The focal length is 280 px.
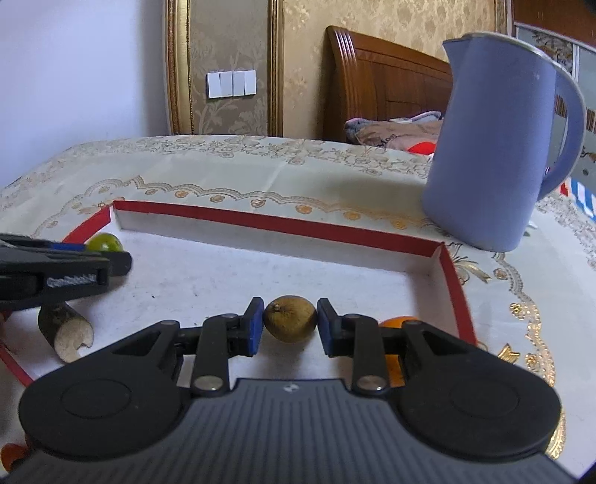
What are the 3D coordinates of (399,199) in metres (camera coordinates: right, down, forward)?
(0.140, -0.048, 0.339)

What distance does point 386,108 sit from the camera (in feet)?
3.729

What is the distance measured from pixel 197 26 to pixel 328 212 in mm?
816

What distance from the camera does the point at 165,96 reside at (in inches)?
29.95

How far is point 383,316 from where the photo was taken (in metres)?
0.183

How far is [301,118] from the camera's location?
3.542 ft

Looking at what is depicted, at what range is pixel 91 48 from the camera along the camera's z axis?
567 mm

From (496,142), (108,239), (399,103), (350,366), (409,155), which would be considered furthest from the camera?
(399,103)

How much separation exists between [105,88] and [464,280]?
1.050 m

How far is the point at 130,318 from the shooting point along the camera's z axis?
174 millimetres

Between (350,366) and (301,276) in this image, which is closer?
(350,366)

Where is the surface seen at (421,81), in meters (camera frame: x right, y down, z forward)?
(0.704, -0.837, 1.207)

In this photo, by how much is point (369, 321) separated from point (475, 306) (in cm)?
15.9

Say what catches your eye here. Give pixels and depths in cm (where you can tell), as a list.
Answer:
- brownish fruit (289,318): 13.1 cm
- orange (395,322)
- cut dark stub (65,331): 12.5 cm

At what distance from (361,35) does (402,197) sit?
1052mm

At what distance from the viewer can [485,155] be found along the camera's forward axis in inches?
8.83

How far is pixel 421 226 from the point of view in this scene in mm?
287

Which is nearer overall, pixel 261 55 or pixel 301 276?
pixel 301 276
